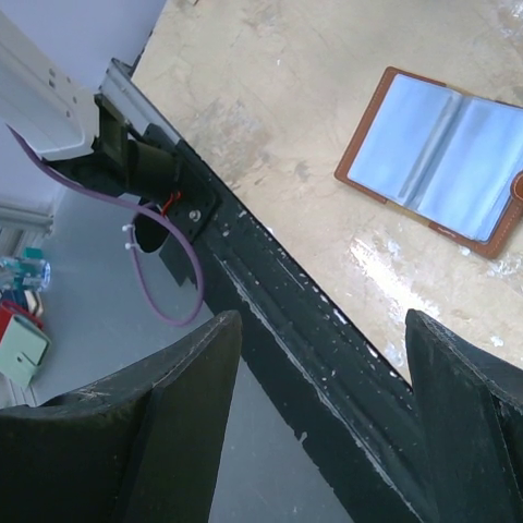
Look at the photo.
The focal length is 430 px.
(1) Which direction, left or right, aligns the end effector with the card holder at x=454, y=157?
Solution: The card holder at x=454, y=157? right.
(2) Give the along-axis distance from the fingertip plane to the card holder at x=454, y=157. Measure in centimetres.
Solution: 18.5 cm or so.
